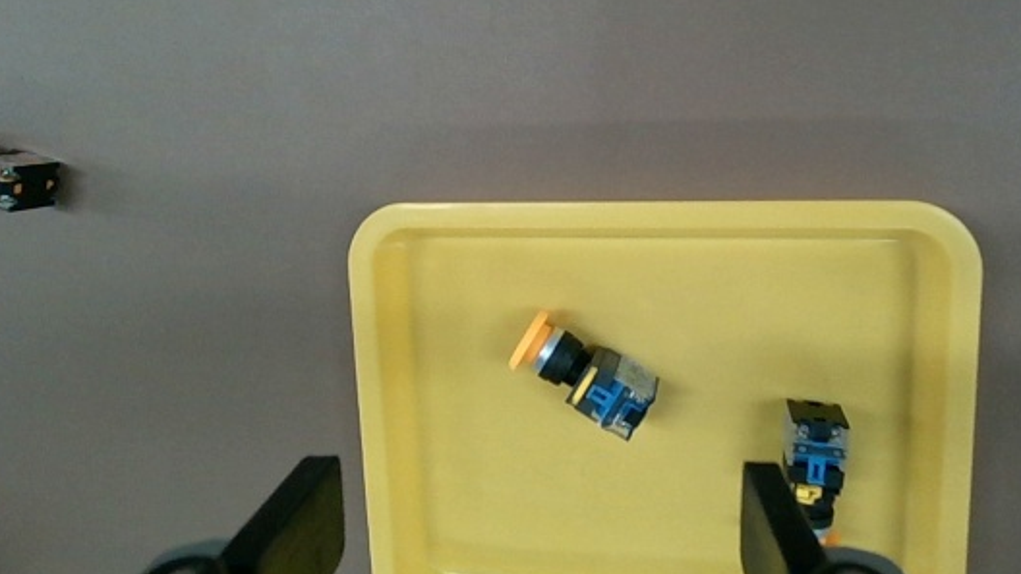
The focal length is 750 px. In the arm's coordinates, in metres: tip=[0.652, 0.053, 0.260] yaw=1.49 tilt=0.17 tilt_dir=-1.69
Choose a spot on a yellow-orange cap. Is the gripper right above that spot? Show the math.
Yellow-orange cap: pixel (536, 337)
Spot straight below the gripper: (655, 270)
Gap right in the image ≈ -0.062 m
Gap up in the image ≈ -0.033 m
Image right, in the arm's axes = (cos(yaw), sin(yaw)) = (cos(1.49), sin(1.49)) = (0.081, 0.997)
Image up, in the arm's axes = (-sin(yaw), cos(yaw)) = (-0.997, 0.081)
Move = gap right * image right + gap up * image up = -0.062 * (0.081, 0.997) + (-0.033) * (-0.997, 0.081) = (0.028, -0.064) m
Target = tip + move = (0.652, 0.053) + (0.028, -0.064) = (0.680, -0.011) m
Length of the move = sqrt(0.028^2 + (-0.064)^2) = 0.070 m
Lined up (within 0.02 m)? 0.070 >= 0.02, so no
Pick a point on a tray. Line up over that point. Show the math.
Tray: pixel (530, 530)
Spot straight below the gripper: (655, 270)
Gap right in the image ≈ -0.076 m
Gap up in the image ≈ -0.164 m
Image right, in the arm's axes = (cos(yaw), sin(yaw)) = (cos(1.49), sin(1.49)) = (0.081, 0.997)
Image up, in the arm's axes = (-sin(yaw), cos(yaw)) = (-0.997, 0.081)
Move = gap right * image right + gap up * image up = -0.076 * (0.081, 0.997) + (-0.164) * (-0.997, 0.081) = (0.157, -0.089) m
Target = tip + move = (0.652, 0.053) + (0.157, -0.089) = (0.809, -0.036) m
Length of the move = sqrt(0.157^2 + (-0.089)^2) = 0.180 m
Lined up to begin with (within 0.02 m)? 0.180 >= 0.02, so no
